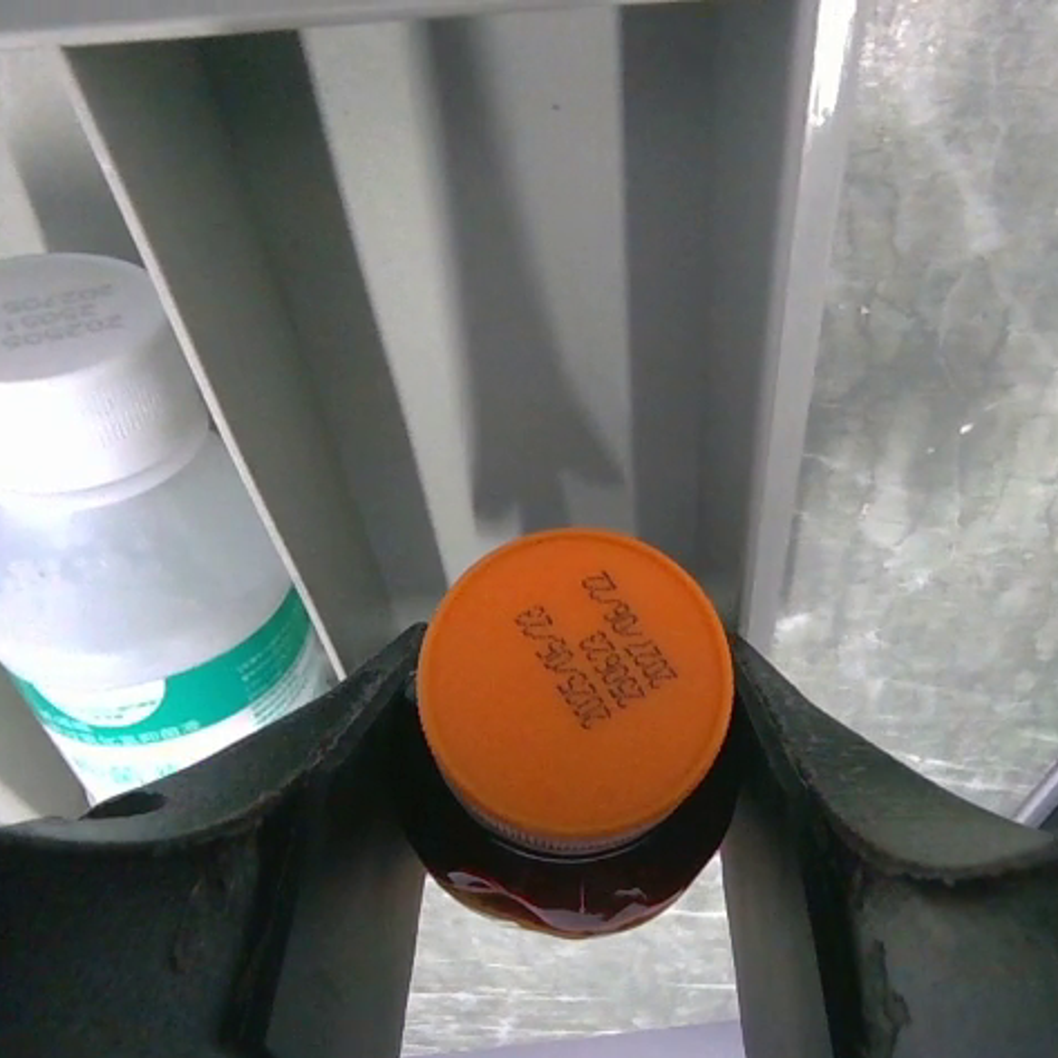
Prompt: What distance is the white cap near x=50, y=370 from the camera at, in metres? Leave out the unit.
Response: 0.096

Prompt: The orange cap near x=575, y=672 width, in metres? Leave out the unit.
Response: 0.039

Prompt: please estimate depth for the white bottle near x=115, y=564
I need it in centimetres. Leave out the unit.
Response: 11.3

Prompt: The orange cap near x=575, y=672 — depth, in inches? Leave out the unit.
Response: 4.1

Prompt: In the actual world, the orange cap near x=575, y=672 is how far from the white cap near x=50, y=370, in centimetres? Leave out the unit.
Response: 6.8

